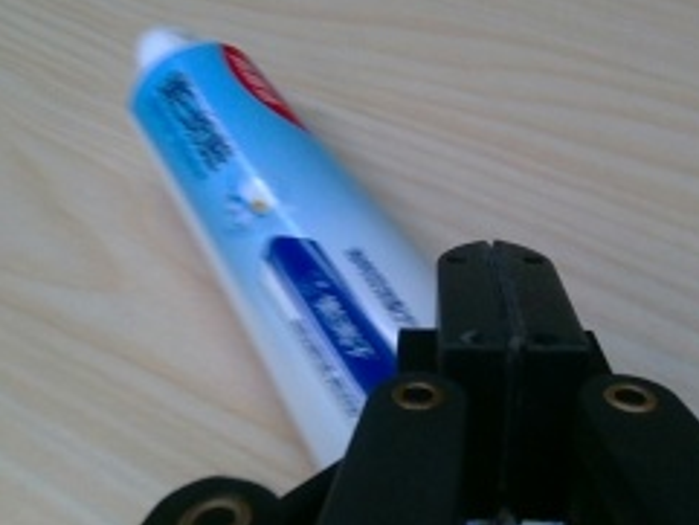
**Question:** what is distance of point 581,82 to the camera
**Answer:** Approximately 0.185 meters.

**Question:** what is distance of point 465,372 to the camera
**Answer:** Approximately 0.077 meters.

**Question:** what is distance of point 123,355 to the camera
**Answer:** Approximately 0.162 meters.

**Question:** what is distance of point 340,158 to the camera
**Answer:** Approximately 0.184 meters.

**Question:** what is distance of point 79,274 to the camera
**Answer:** Approximately 0.177 meters.

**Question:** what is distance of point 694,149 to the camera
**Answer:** Approximately 0.165 meters.

